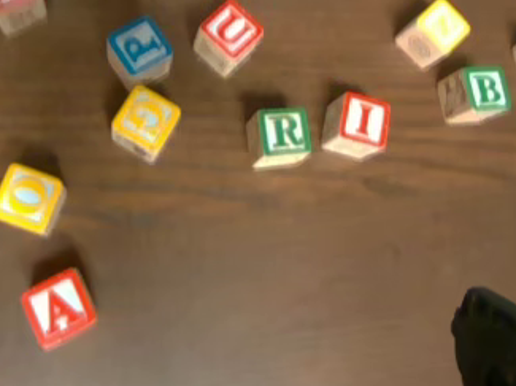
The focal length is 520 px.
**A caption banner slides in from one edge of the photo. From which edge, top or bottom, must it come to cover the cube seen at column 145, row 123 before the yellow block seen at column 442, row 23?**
bottom

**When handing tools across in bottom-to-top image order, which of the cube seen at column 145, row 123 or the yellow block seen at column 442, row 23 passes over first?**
the cube

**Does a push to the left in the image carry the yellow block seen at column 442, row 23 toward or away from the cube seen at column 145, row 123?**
toward

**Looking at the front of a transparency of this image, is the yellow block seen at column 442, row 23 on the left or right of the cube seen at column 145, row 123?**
right

